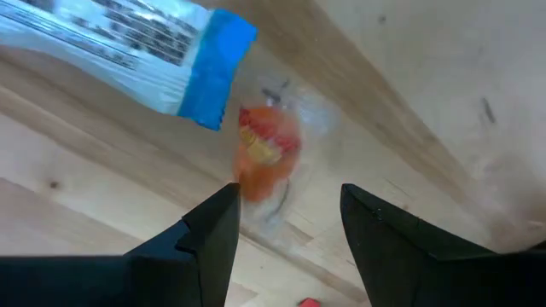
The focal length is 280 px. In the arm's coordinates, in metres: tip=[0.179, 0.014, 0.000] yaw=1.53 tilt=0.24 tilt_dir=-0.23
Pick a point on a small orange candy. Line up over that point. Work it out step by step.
Small orange candy: pixel (265, 153)
Spot straight below the gripper: (297, 182)
Error right in the picture ~ -0.014 m
Error up in the picture ~ 0.015 m
Picture right, in the arm's axes = (cos(yaw), sin(yaw)) = (cos(1.53), sin(1.53)) = (0.041, 0.999)
Picture up, in the arm's axes = (-sin(yaw), cos(yaw)) = (-0.999, 0.041)
Move = error right * picture right + error up * picture up = -0.014 * (0.041, 0.999) + 0.015 * (-0.999, 0.041) = (-0.016, -0.013) m
Target = tip + move = (0.179, 0.014) + (-0.016, -0.013) = (0.163, 0.001) m
Length of the move = sqrt((-0.016)**2 + (-0.013)**2) = 0.021 m
Lined up before the move (within 0.02 m)? 0.021 >= 0.02, so no
